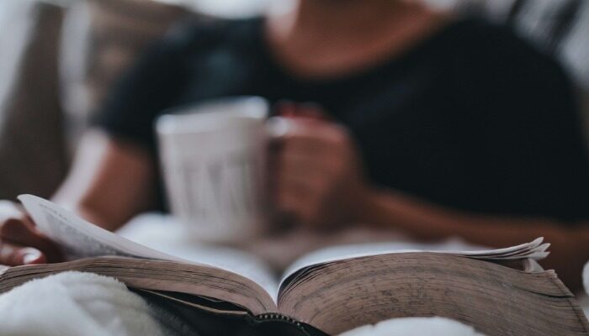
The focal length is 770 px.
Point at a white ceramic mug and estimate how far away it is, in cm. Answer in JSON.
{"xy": [217, 167], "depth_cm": 52.8}
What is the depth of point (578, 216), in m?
0.603
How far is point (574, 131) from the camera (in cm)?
60.8
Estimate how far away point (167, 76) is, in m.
0.750
